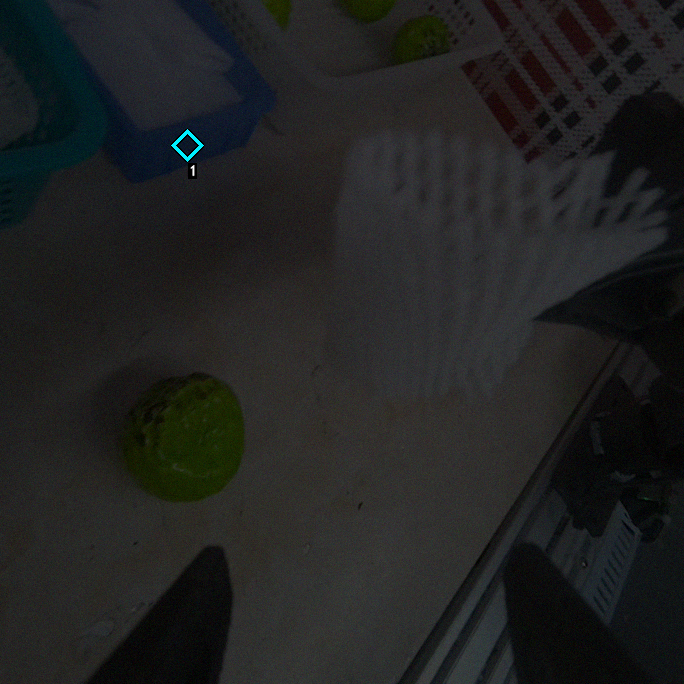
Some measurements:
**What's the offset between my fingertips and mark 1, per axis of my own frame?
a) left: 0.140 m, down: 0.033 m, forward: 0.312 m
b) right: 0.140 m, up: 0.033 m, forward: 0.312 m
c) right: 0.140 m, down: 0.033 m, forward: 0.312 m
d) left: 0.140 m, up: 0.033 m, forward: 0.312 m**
d

